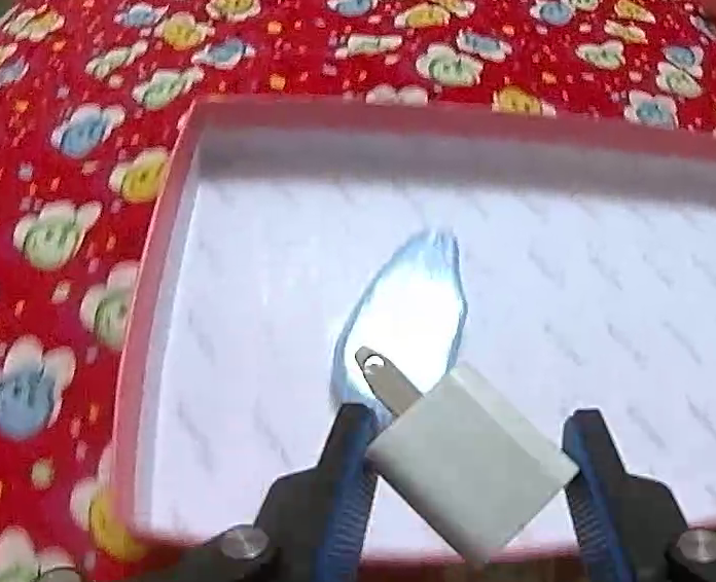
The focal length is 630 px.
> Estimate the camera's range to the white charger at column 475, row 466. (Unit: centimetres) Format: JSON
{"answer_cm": 10.0}
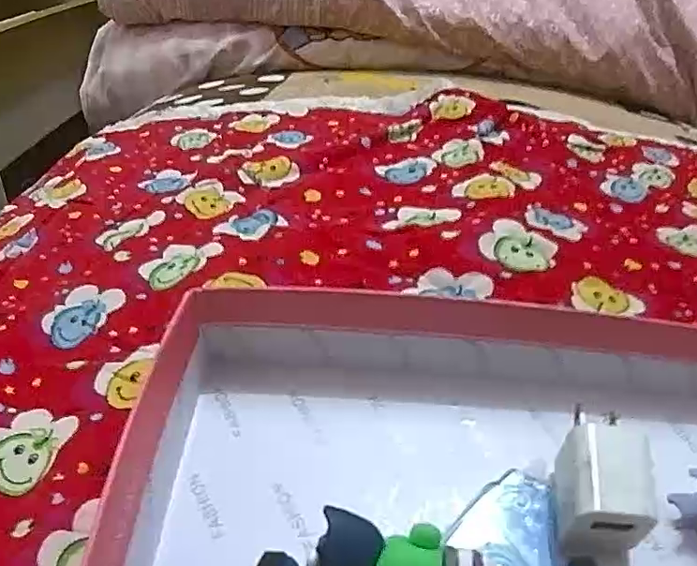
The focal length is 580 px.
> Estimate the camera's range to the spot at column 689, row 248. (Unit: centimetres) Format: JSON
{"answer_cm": 29.2}
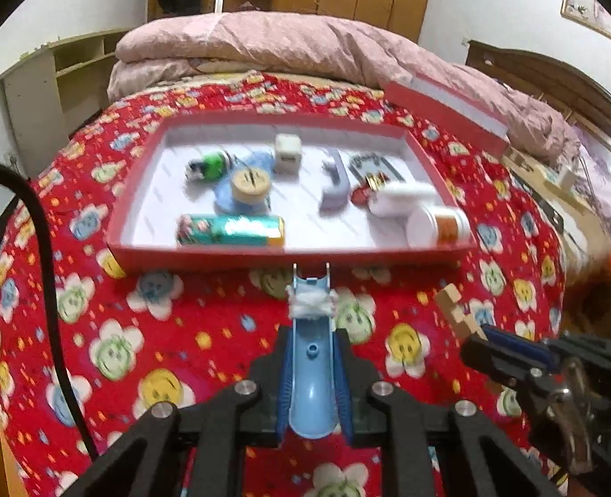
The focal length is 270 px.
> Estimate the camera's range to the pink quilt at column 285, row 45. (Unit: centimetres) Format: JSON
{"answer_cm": 62.5}
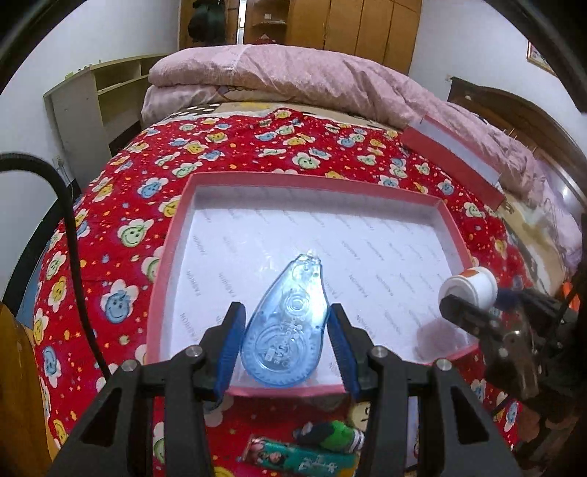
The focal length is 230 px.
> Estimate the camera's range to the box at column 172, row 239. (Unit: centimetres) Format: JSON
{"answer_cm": 15.5}
